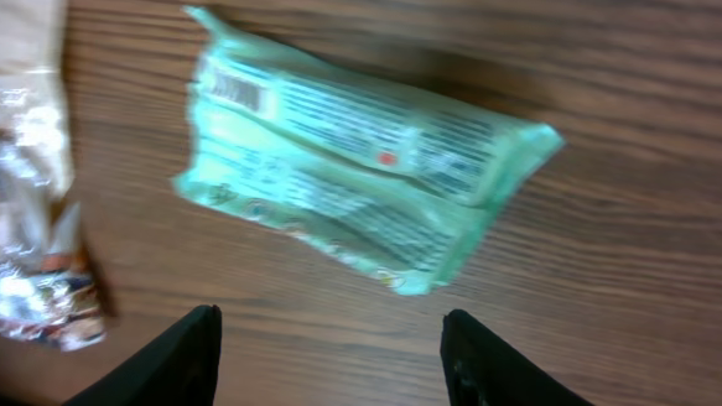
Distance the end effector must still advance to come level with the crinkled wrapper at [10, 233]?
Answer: Approximately 0.105 m.
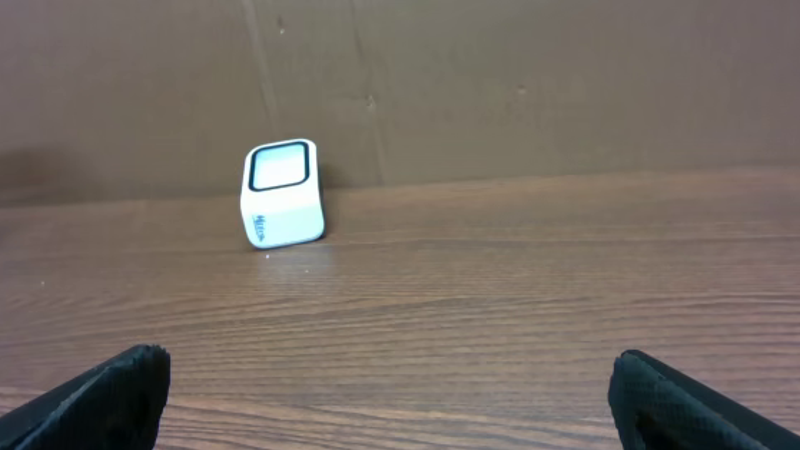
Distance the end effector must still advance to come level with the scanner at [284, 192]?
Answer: Approximately 0.401 m.
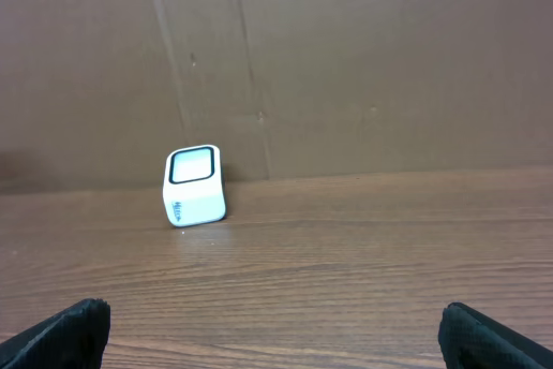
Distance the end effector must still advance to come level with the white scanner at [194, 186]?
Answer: Approximately 0.391 m.
